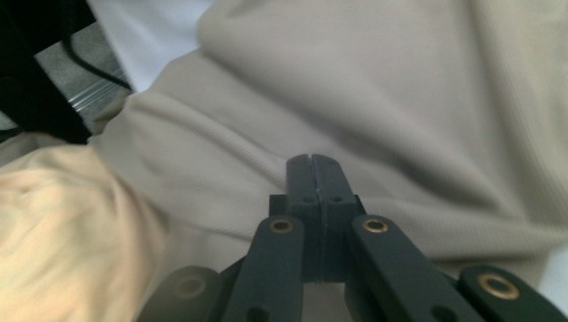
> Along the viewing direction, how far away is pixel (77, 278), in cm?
about 17.1 cm
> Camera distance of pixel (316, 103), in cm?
about 12.6 cm
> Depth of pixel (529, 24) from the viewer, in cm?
about 12.6 cm
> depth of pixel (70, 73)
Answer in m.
about 1.257 m
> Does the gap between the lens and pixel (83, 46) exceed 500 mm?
yes
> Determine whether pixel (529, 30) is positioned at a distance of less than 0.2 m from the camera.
yes
